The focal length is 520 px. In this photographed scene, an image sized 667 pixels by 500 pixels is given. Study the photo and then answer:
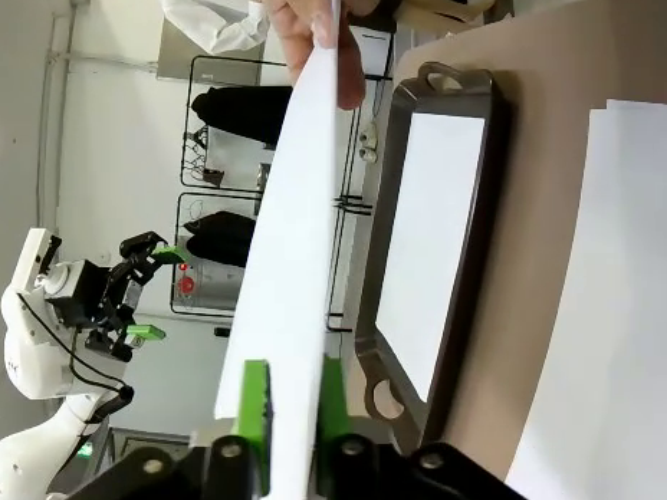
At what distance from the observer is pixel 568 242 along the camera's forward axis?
338mm

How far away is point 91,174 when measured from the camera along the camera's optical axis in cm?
419.3

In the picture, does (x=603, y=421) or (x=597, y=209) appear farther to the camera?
(x=597, y=209)

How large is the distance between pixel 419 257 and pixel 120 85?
4.165 m

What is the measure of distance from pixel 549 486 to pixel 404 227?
1.333 ft

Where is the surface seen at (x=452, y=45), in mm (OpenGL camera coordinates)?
(140, 234, -556)

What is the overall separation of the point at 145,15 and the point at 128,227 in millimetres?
1896

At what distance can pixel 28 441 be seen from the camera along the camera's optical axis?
0.668m

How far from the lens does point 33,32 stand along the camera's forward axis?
315.0 centimetres

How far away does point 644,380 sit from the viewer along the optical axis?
0.819 ft

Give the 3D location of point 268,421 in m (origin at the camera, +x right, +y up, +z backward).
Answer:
(-0.015, -0.040, -0.117)

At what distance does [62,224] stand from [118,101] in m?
1.252

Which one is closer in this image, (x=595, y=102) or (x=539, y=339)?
(x=595, y=102)

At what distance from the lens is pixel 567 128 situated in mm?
343

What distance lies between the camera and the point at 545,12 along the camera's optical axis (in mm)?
368

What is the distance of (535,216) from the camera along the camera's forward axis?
1.256 feet
